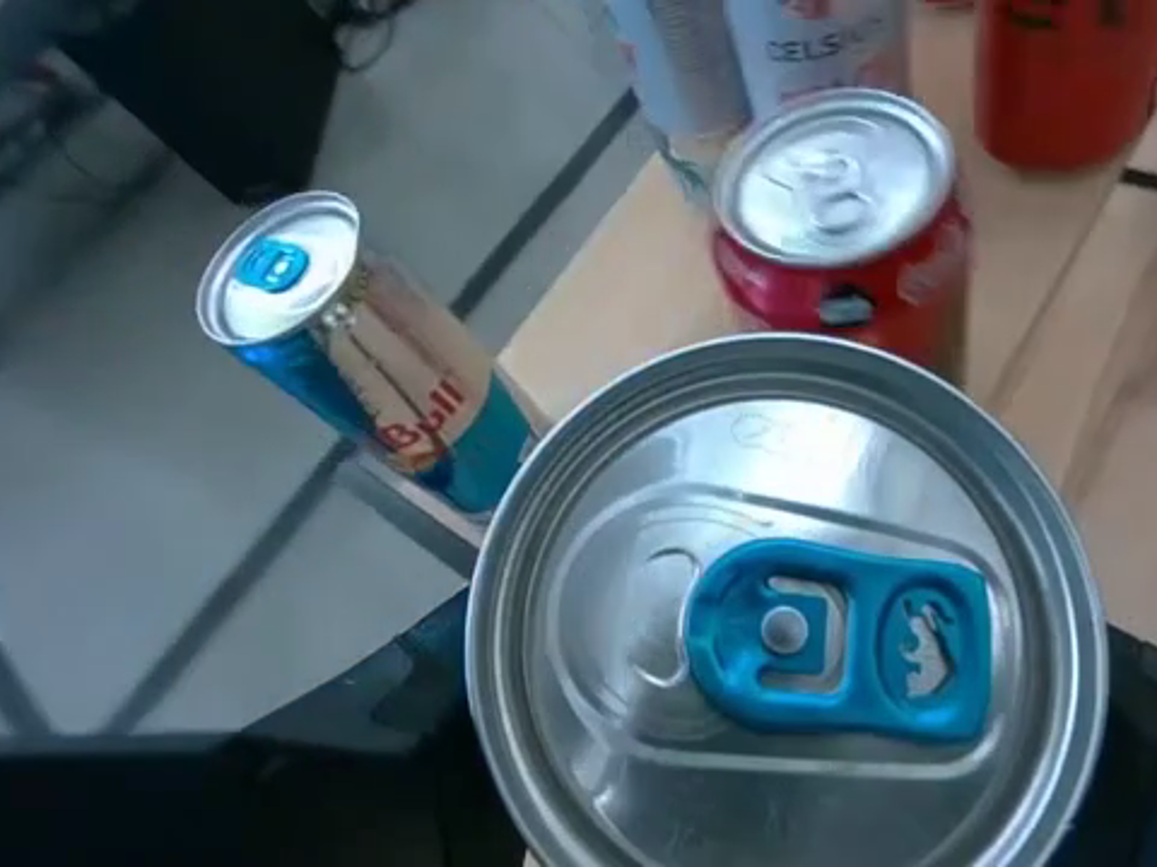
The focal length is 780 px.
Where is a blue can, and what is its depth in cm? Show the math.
Location: (353, 338)
Opposite edges: (326, 420), (418, 290)
Size in pixels = √((418 − 326)² + (420 − 290)²) = 159 px
True size ≈ 4.6 cm
Distance = focal length × true size / size in pixels = 780 × 4.6 / 159 = 22.6 cm
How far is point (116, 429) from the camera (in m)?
1.99
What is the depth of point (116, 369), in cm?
209.6
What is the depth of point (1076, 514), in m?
0.39
